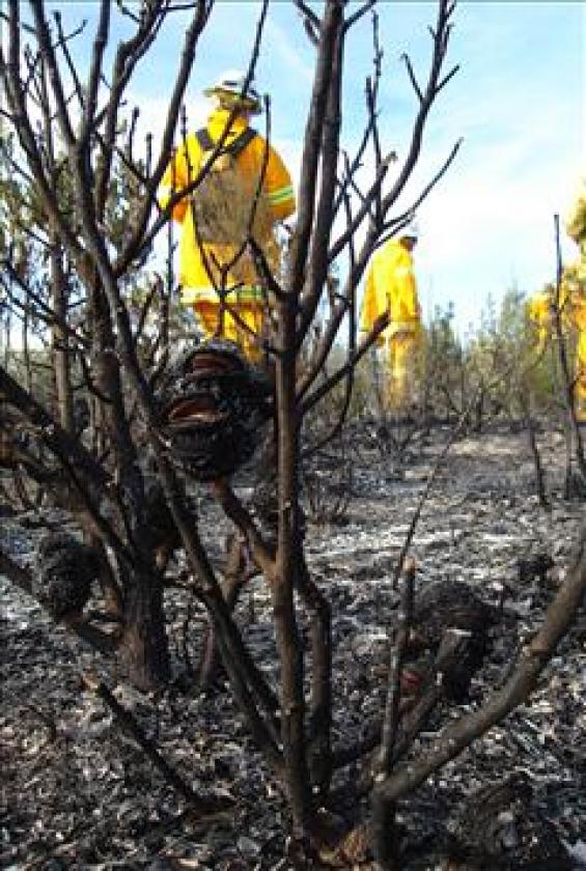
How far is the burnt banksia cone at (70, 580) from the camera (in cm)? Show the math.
Edge pixels: (66, 533), (66, 617)
True size ≈ 14.4 cm
Size in pixels = 617 - 533 = 84 px
Focal length ≈ 980 px
Distance = focal length * true size / size in pixels = 980 * 14.4 / 84 = 168.0 cm
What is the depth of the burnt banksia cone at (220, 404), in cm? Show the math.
Edge pixels: (213, 341), (213, 482)
True size ≈ 16.2 cm
Size in pixels = 482 - 341 = 141 px
Distance = focal length * true size / size in pixels = 980 * 16.2 / 141 = 112.6 cm
